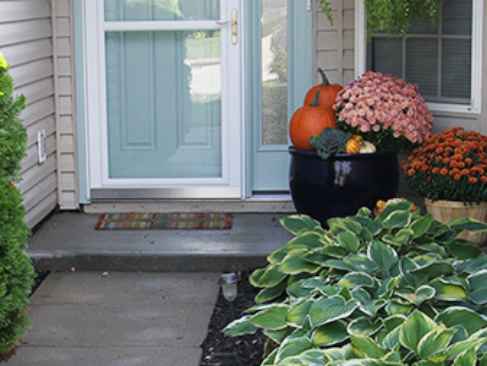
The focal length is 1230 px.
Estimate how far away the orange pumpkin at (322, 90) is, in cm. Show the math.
Endpoints: (321, 67), (304, 106)
True size ≈ 24.8 cm
Apparent size = sqrt((321 - 304)^2 + (106 - 67)^2) = 43 px
Distance from the camera = focal length * true size / apparent size = 1230 * 24.8 / 43 = 709.4 cm
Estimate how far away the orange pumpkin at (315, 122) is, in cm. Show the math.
Endpoints: (310, 89), (310, 150)
True size ≈ 35.2 cm
Apparent size = 150 - 89 = 61 px
Distance from the camera = focal length * true size / apparent size = 1230 * 35.2 / 61 = 709.8 cm
